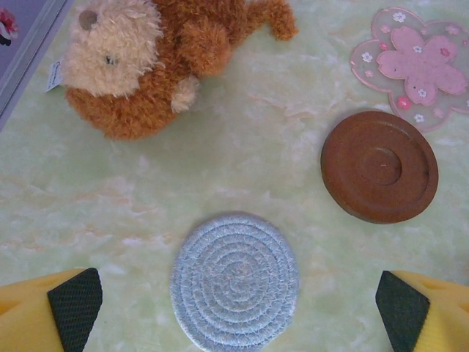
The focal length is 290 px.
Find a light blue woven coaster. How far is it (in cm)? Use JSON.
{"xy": [234, 279], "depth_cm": 23.2}
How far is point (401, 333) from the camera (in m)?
0.08
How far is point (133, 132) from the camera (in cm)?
22.5
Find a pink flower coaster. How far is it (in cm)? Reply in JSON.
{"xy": [414, 66], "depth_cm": 31.3}
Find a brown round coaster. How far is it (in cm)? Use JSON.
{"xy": [379, 166], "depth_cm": 27.2}
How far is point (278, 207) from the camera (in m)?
0.26
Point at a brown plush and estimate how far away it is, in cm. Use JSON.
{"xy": [146, 59], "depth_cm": 19.9}
